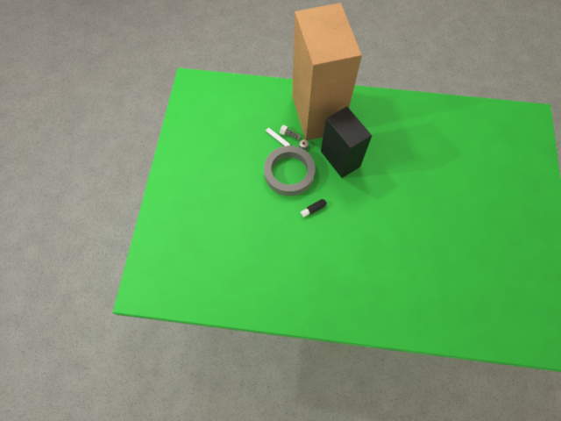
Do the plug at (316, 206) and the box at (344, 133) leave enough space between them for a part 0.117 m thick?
No

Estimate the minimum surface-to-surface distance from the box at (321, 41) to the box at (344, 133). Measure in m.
0.017

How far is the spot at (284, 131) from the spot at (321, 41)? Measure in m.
0.235

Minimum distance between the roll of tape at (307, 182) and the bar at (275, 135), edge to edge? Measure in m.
0.006

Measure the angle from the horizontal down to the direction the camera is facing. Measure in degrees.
68

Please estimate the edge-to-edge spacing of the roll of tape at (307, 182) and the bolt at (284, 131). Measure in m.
0.026

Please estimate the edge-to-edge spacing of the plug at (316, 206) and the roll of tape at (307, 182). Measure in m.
0.035

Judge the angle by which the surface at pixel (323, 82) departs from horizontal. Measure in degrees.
90

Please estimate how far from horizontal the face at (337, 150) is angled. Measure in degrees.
90

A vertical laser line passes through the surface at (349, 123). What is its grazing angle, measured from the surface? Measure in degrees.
90

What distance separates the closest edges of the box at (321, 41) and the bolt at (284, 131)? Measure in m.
0.009

